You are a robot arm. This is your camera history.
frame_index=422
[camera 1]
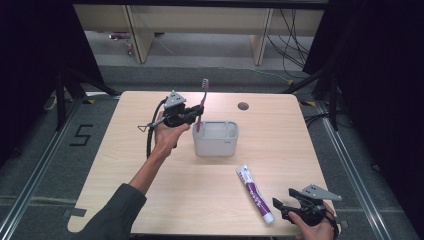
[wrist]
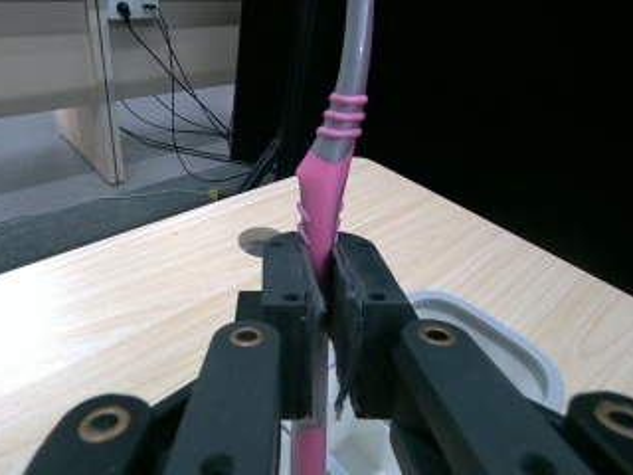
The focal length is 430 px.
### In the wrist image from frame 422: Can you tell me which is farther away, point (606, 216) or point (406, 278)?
Point (606, 216).

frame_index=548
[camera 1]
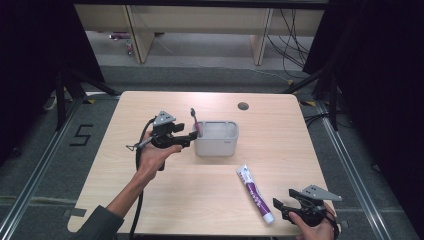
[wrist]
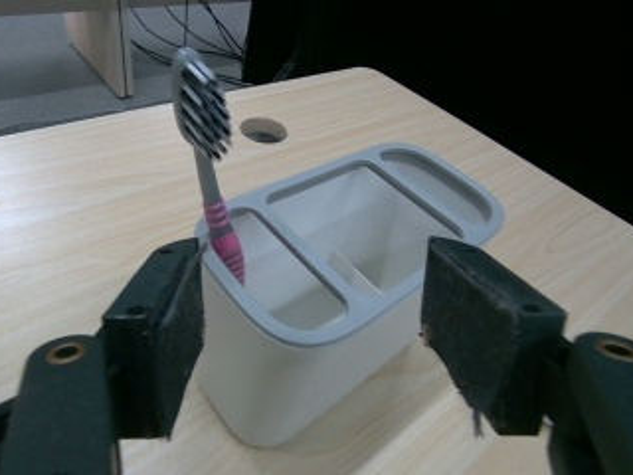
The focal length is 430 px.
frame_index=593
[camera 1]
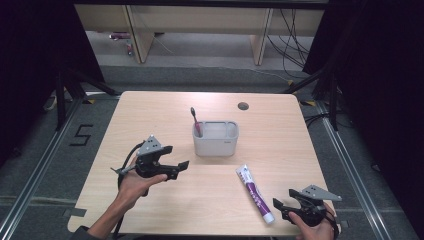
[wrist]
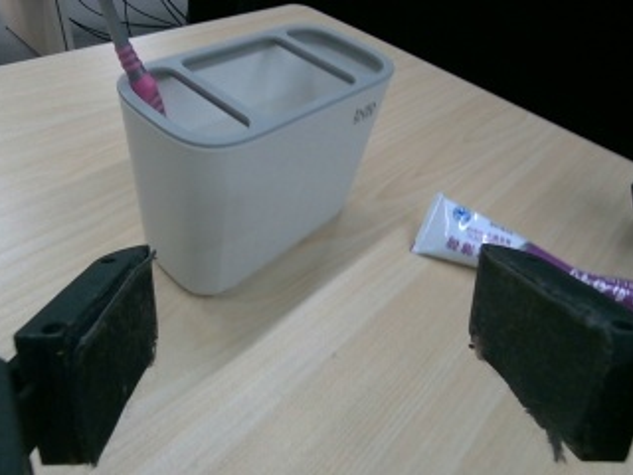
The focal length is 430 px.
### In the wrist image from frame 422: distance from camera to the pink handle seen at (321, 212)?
11 cm.

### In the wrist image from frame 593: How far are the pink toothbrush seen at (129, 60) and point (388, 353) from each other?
20 cm.

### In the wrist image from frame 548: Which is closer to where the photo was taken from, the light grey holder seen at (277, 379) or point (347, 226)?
The light grey holder seen at (277, 379).

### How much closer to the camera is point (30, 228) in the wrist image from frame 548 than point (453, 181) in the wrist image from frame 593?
10 cm.

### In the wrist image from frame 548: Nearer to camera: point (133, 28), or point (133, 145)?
Point (133, 145).

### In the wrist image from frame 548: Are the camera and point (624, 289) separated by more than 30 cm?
Yes.

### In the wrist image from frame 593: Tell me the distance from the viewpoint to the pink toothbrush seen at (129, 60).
18 cm.

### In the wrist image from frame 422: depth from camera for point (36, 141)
172 cm.

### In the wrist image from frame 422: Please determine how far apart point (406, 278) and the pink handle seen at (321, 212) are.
32 cm.

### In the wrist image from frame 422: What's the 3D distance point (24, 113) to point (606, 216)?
152 cm.

